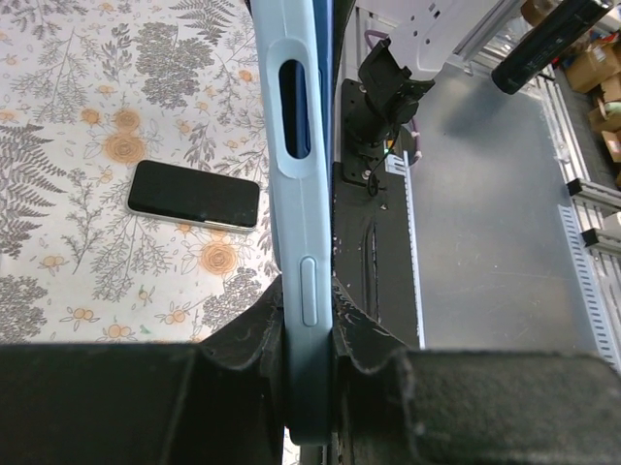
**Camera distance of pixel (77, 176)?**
Approximately 16.1 in.

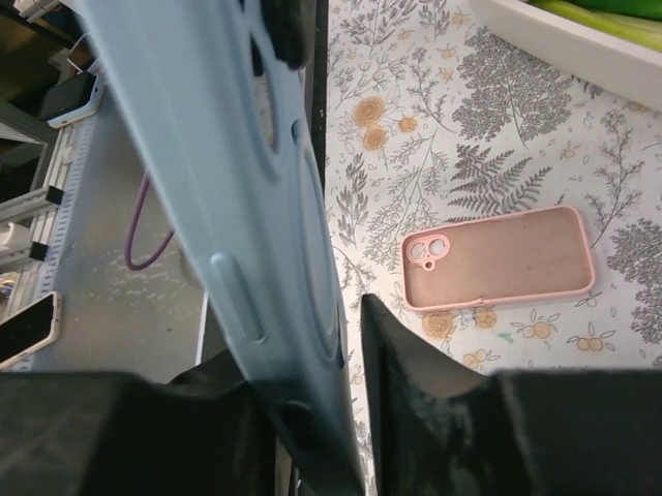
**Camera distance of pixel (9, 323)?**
Approximately 25.5 in.

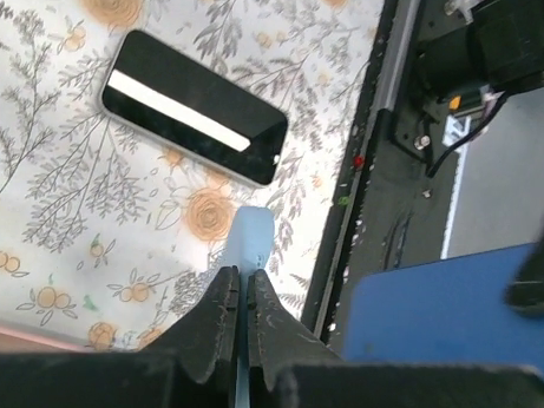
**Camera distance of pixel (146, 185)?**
Approximately 12.9 in.

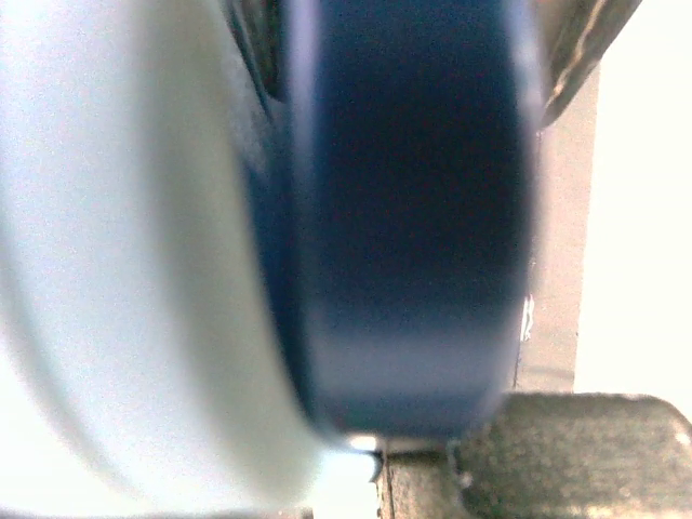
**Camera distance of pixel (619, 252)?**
Approximately 15.5 in.

